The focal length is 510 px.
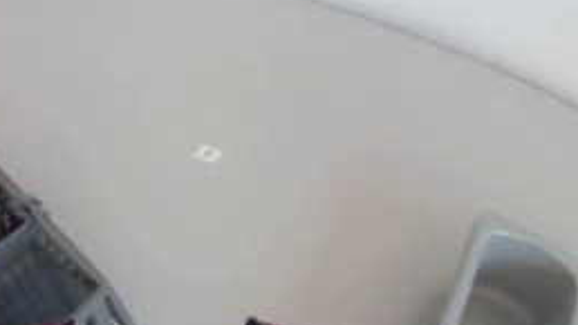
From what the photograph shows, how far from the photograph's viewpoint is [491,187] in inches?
16.15

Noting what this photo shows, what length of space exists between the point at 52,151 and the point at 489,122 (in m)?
0.397

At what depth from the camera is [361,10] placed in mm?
572

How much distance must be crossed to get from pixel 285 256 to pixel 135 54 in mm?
261

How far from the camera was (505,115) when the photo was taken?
47.6 centimetres

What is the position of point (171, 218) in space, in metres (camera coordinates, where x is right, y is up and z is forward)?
(-0.083, -0.040, 0.353)

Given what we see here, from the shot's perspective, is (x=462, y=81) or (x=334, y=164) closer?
(x=334, y=164)

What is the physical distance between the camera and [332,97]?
460mm

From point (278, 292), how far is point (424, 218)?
130 mm

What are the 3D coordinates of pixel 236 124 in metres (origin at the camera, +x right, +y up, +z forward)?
(-0.043, 0.032, 0.424)

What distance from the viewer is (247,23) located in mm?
530

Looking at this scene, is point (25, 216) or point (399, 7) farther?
point (399, 7)

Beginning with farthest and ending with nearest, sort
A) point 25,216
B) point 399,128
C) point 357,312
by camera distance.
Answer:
1. point 399,128
2. point 357,312
3. point 25,216

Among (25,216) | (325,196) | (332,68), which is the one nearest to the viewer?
(25,216)

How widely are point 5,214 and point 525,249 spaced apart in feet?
1.004

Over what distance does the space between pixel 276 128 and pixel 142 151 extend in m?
0.112

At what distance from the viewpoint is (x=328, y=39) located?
52.3 centimetres

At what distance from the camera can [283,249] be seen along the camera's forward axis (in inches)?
13.66

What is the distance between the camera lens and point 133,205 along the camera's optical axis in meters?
0.357

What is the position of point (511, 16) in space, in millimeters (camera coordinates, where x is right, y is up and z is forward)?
(246, 155, 498)

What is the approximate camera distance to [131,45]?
488mm

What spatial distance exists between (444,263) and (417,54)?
0.250m

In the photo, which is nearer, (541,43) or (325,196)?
(325,196)
